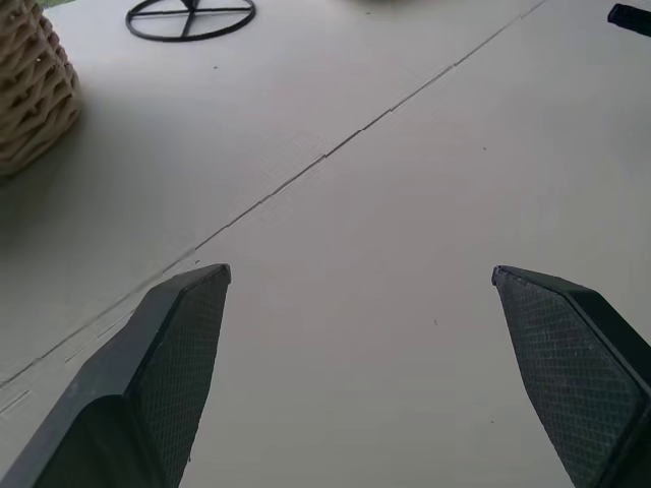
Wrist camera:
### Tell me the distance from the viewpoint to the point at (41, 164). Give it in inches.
About 9.8 inches

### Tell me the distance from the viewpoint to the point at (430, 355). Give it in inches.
About 6.4 inches

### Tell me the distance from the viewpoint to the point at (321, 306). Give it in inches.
About 7.1 inches

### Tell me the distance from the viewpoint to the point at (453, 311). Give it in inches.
About 6.9 inches

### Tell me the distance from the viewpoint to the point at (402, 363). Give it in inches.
About 6.3 inches

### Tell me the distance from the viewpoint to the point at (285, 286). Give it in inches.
About 7.4 inches

